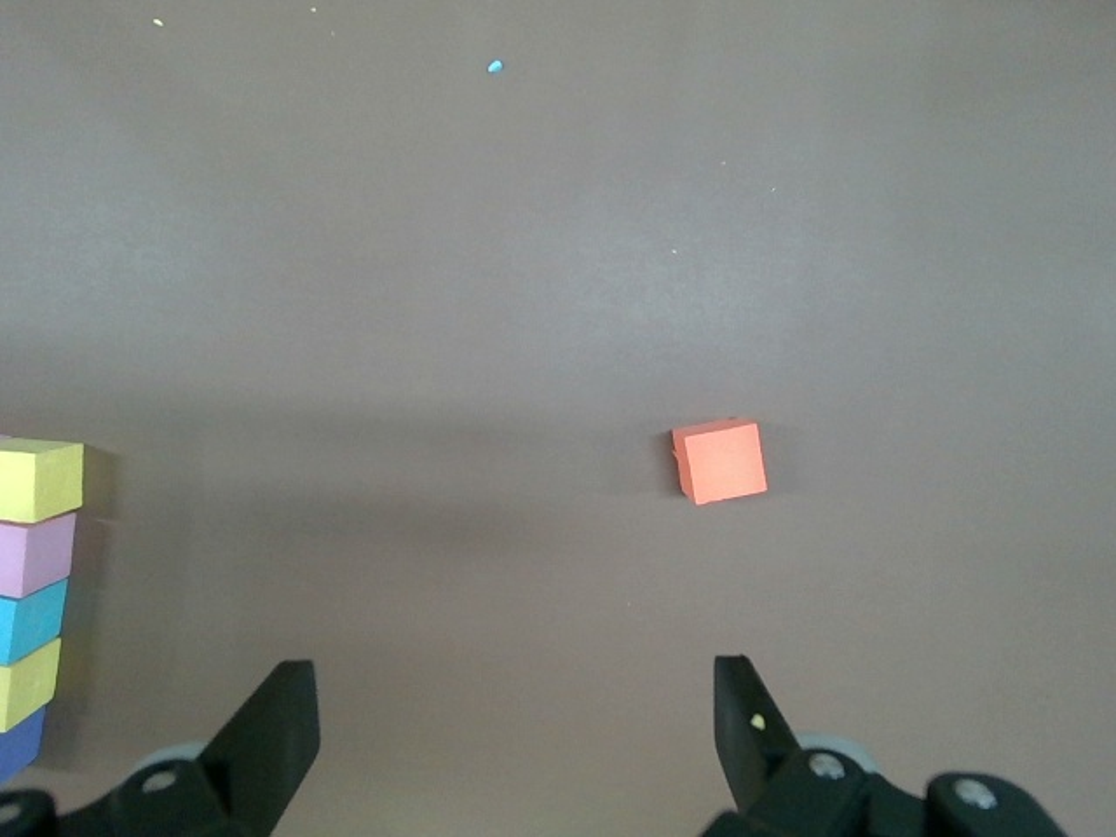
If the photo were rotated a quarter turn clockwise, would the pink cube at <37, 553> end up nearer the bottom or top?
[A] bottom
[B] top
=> [B] top
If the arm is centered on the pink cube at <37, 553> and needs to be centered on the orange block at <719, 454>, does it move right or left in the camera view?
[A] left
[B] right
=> [B] right
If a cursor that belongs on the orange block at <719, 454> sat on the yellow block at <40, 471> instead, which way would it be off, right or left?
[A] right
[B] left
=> [B] left
